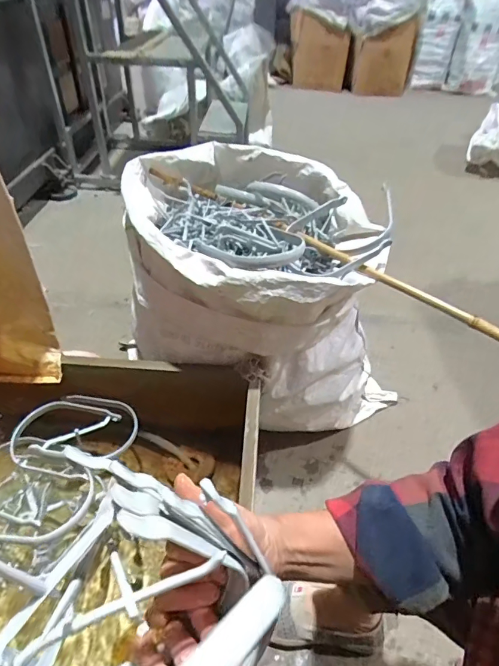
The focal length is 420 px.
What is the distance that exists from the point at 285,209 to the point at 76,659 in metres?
0.846

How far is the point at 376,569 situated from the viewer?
0.348 metres

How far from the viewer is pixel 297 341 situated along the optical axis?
0.759 m

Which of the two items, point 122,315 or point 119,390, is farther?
point 122,315

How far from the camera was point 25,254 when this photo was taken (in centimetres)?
69.0

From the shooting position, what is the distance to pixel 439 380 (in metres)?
1.175

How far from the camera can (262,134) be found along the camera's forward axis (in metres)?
2.638

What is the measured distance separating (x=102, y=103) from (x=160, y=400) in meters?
2.108

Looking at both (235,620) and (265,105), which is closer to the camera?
(235,620)

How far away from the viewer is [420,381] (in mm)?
1169

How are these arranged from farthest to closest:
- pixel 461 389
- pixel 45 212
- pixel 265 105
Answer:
pixel 265 105 → pixel 45 212 → pixel 461 389

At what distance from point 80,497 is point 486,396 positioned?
1.019 meters

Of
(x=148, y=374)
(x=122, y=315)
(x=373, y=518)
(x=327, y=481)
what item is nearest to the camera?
(x=373, y=518)

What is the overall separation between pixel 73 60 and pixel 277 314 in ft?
6.149

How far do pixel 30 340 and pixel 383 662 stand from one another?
0.822 metres

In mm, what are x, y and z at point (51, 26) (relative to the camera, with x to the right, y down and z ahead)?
(-826, -1278, 1760)

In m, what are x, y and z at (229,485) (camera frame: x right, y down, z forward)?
(-0.039, 0.297, 0.822)

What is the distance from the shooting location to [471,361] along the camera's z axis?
3.931ft

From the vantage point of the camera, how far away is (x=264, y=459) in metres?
0.954

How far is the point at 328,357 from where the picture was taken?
0.852m

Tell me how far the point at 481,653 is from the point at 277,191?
0.729 metres

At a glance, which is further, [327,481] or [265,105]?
[265,105]

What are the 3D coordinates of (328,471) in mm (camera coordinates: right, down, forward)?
(179, 312, 949)
